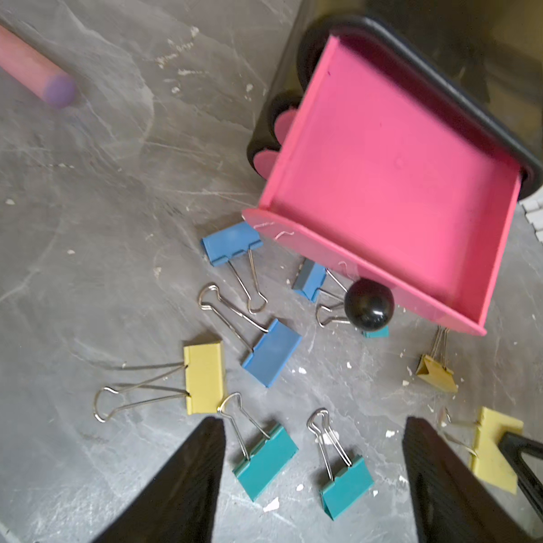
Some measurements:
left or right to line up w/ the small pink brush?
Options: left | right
left
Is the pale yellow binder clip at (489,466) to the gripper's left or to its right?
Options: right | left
right
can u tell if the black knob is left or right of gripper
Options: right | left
right
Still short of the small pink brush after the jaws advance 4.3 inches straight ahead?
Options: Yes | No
Yes
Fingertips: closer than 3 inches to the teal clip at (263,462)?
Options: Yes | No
No
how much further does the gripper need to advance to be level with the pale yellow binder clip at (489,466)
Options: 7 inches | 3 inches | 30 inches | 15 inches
3 inches
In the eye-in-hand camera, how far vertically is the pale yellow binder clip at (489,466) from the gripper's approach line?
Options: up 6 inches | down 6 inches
down 6 inches
